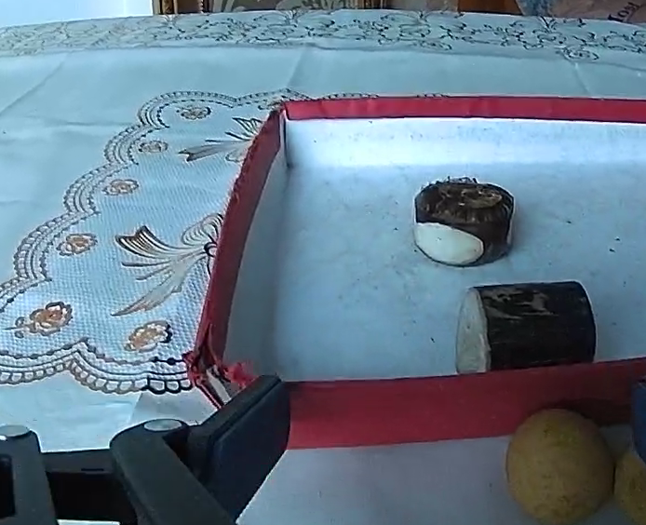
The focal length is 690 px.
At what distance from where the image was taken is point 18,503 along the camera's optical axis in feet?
0.265

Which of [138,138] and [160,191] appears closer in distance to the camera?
[160,191]

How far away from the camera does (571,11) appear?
1.065 m

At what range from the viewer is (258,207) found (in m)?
0.277

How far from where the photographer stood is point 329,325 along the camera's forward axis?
0.802 feet

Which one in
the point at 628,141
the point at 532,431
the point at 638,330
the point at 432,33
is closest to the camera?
the point at 532,431

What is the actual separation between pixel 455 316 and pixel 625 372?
8.1 cm

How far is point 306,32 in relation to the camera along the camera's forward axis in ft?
1.919

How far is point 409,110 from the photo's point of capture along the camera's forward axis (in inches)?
13.16

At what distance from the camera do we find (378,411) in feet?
0.587

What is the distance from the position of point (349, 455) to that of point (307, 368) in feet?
0.132

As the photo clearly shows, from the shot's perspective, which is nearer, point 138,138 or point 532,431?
point 532,431

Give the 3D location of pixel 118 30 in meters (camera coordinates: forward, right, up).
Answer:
(0.625, -0.203, 0.215)

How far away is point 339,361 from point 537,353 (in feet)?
0.224

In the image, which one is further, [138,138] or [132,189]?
[138,138]

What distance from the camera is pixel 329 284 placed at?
265 mm

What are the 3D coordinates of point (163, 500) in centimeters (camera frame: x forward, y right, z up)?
(8.2, -2.1, -2.9)

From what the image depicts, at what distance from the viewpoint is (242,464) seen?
0.392 feet

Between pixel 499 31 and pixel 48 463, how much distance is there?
58.3 cm

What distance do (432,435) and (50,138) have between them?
0.315m

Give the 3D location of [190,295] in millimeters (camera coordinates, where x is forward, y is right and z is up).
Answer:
(260, -50, -13)

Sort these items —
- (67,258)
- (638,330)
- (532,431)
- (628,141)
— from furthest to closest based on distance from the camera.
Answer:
(628,141) > (67,258) > (638,330) > (532,431)

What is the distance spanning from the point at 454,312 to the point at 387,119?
12.5cm
